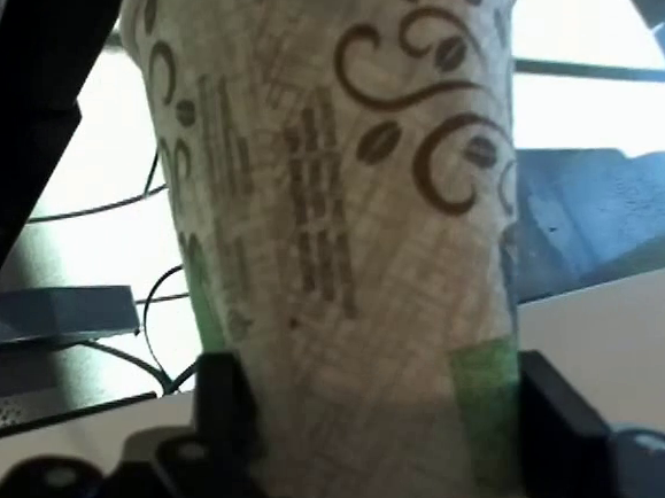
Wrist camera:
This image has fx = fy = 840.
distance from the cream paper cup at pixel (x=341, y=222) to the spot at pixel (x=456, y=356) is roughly 0.030m
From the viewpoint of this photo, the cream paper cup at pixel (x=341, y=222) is 0.135m away.
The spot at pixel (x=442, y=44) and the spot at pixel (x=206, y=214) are 0.046m apart.
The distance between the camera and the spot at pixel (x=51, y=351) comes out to 1.177m.
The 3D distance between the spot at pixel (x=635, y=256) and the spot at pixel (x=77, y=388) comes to 1.225m.
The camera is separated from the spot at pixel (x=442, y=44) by 0.136m.
